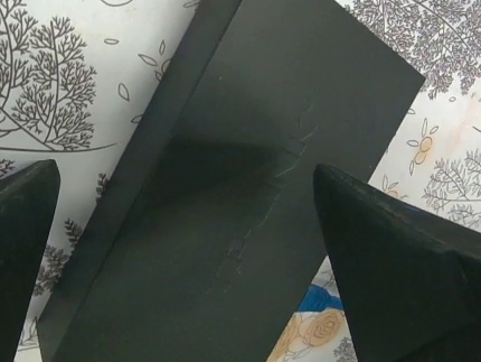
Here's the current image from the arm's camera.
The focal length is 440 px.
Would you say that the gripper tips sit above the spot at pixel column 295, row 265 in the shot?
yes
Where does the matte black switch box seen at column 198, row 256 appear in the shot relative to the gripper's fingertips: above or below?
below
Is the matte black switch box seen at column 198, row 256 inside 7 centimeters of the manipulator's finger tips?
yes
